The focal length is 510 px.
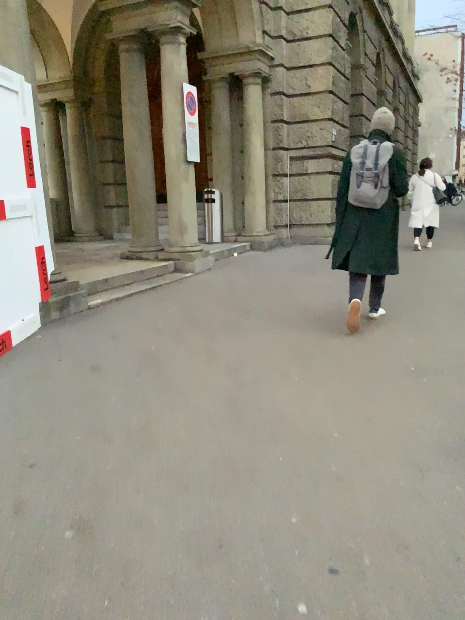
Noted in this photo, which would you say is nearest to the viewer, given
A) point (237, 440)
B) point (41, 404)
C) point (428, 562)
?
point (428, 562)

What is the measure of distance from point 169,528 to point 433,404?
5.61ft

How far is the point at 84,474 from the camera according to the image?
2.20 metres

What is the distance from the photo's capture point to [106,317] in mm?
4836

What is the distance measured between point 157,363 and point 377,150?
239 cm

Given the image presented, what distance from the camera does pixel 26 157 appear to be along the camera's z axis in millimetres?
4238

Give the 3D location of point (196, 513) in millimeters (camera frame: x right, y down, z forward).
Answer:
(-133, 791, 1935)

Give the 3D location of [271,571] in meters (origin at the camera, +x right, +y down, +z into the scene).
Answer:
(0.13, 0.86, 1.64)

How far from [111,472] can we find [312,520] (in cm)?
89

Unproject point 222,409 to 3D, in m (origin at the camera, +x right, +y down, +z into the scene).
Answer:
(-0.05, 0.59, 2.85)

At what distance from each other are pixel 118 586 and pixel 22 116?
3.78 metres

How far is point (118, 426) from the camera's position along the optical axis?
266 cm

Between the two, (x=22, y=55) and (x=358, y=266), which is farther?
(x=22, y=55)

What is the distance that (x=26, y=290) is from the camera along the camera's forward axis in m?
4.29

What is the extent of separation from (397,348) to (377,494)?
1971 millimetres

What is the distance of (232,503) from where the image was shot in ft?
6.52

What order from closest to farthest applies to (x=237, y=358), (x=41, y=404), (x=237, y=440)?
(x=237, y=440) → (x=41, y=404) → (x=237, y=358)

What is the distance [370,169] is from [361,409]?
2120 millimetres

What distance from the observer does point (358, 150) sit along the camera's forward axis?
4105 millimetres

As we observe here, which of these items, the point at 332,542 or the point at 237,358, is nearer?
the point at 332,542

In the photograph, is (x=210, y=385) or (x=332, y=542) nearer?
(x=332, y=542)

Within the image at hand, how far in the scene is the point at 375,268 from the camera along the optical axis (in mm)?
4270

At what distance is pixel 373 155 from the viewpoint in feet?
13.4
